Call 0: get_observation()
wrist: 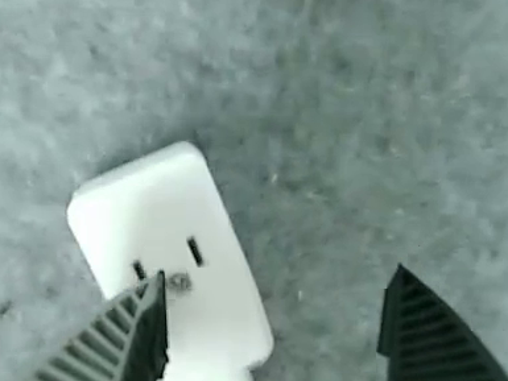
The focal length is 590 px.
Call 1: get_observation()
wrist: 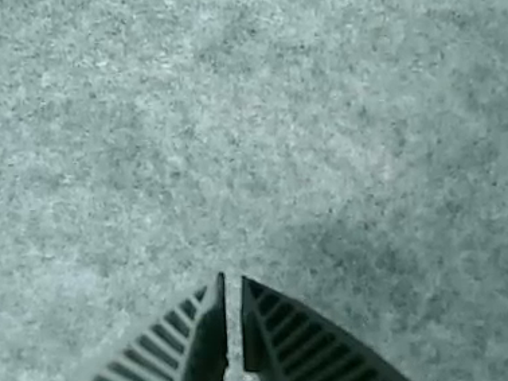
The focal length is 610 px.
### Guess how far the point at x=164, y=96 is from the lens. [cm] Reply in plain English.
Close to 16.7 centimetres.

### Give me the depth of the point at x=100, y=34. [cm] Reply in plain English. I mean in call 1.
Roughly 16.8 centimetres from the viewpoint.

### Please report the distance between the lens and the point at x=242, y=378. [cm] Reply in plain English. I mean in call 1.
The point at x=242, y=378 sits about 16.1 centimetres away.

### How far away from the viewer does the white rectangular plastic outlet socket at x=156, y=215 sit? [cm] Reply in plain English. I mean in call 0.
The white rectangular plastic outlet socket at x=156, y=215 sits about 11.9 centimetres away.

